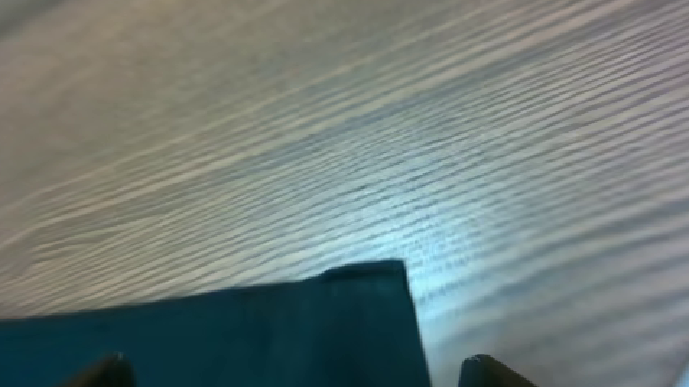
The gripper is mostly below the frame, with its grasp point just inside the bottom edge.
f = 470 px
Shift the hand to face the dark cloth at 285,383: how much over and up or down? left: 0.2 inches, down: 3.4 inches
